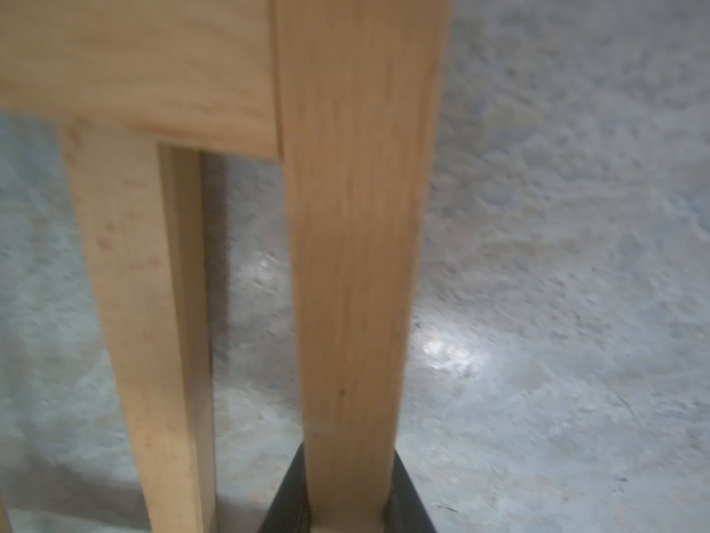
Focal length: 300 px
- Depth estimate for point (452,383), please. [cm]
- It's 8.7 centimeters away.
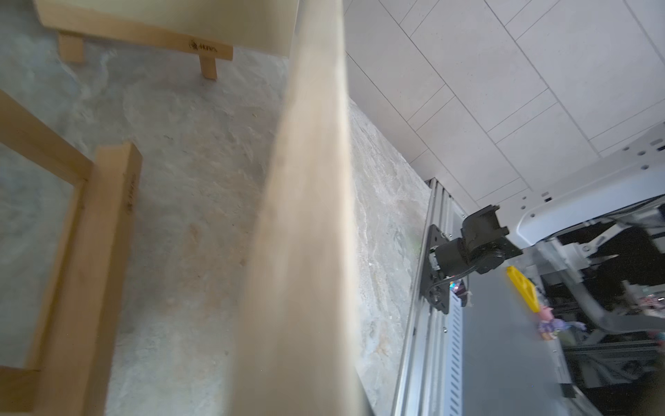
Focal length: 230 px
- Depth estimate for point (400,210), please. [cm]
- It's 50.4 centimeters away.
